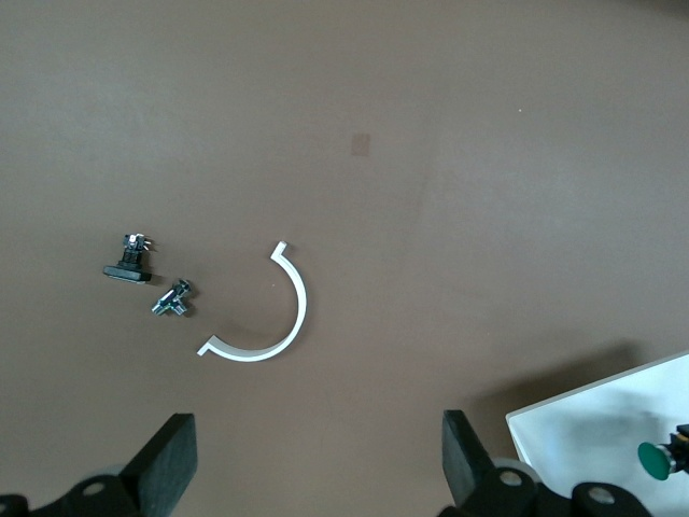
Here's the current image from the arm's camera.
camera to the spot at x=99, y=336 distance pls
(Unit: cm) Format: JSON
Answer:
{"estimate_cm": 59.1}
Estimate how far from the lens the spot at x=328, y=323 is. (Unit: cm) Format: JSON
Answer:
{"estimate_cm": 58.5}
Work out how far the spot at x=13, y=315 is from the camera's viewpoint. (Unit: cm) Format: JSON
Answer:
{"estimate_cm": 58.9}
If you measured straight from the spot at x=475, y=275 to the spot at x=253, y=299 with a ruler, what would you get? (Unit: cm) Format: JSON
Answer:
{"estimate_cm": 30.8}
